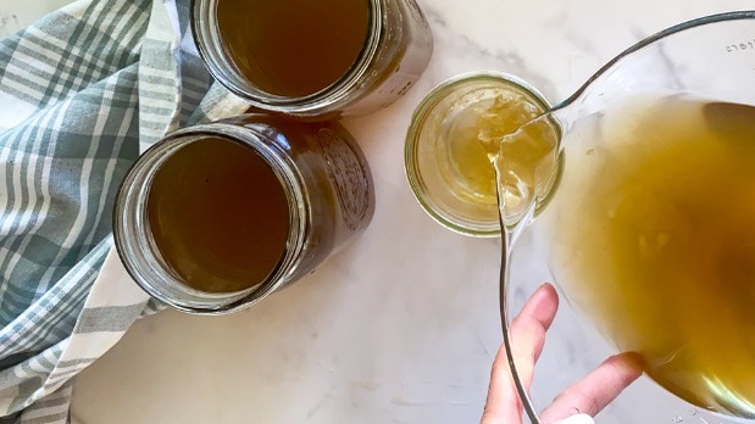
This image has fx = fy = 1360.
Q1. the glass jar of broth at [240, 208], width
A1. That'd be about 8.2cm.

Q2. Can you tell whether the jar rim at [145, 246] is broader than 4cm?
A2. Yes.

